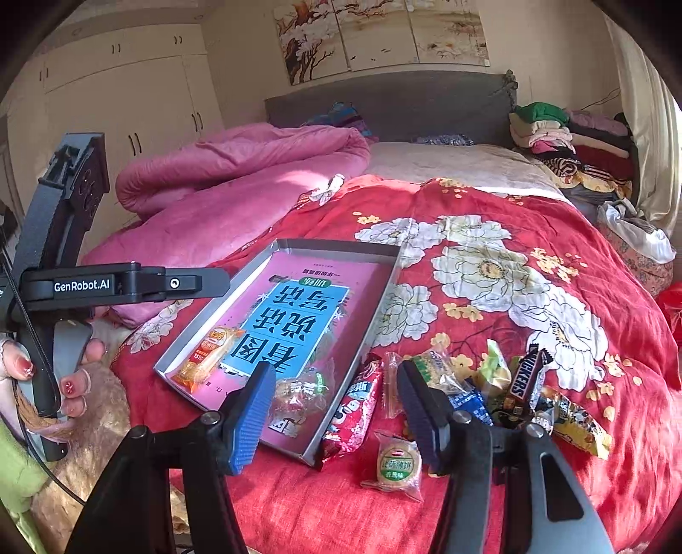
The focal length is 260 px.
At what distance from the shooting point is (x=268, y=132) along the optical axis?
2.745ft

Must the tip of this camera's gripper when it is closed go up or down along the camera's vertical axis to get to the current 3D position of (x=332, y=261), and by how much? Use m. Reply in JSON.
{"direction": "up", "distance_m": 0.094}

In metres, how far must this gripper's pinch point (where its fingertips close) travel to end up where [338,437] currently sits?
0.098

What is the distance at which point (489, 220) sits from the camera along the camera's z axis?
454mm

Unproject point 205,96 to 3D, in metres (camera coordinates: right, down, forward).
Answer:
(-1.446, -2.192, 1.936)

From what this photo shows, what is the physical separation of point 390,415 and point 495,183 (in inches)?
32.27

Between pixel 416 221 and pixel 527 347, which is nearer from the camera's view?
pixel 527 347

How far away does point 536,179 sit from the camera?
69.4cm

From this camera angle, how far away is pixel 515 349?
0.717ft

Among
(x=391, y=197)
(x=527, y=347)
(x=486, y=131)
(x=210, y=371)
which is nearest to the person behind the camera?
(x=527, y=347)

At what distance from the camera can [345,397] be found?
213mm

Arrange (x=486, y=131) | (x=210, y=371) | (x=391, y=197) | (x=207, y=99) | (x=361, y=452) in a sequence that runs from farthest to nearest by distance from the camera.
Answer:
(x=207, y=99) > (x=486, y=131) > (x=391, y=197) > (x=210, y=371) > (x=361, y=452)

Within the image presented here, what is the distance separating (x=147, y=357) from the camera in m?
0.319

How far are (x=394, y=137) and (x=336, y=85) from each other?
2.266 feet

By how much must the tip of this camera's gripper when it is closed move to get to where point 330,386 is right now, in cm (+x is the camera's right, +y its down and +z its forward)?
(-0.8, 3.9, 8.6)

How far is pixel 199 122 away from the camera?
2.007 metres

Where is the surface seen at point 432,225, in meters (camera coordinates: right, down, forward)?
(0.180, -0.139, 0.465)

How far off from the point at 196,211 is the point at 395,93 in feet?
6.107

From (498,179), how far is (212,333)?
3.103 ft

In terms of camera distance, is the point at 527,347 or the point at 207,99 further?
the point at 207,99

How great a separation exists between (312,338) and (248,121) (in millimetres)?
2862

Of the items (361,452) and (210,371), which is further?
(210,371)

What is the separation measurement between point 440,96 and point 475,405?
2104mm

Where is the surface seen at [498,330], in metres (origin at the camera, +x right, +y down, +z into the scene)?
(0.170, 0.035, 0.240)

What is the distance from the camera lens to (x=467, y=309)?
0.913 ft

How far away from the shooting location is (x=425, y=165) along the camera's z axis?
938 mm

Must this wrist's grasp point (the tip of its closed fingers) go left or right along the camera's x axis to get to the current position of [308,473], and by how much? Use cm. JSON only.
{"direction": "left", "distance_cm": 2.6}
